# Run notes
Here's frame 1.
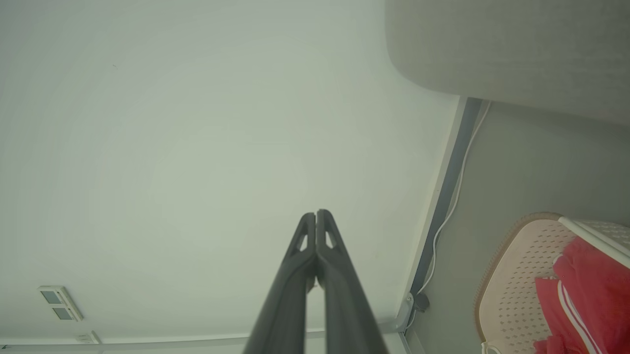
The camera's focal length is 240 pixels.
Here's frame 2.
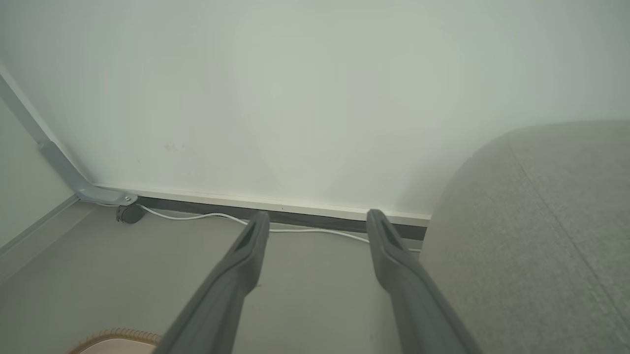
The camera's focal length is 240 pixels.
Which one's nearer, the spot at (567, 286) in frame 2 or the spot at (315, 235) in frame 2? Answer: The spot at (567, 286) in frame 2
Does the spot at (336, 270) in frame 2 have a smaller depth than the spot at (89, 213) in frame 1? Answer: Yep
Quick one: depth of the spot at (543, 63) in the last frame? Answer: Around 306 mm
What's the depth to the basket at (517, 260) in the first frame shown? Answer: Around 412 mm
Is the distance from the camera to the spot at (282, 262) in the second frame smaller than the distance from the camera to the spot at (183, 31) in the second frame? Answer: Nope
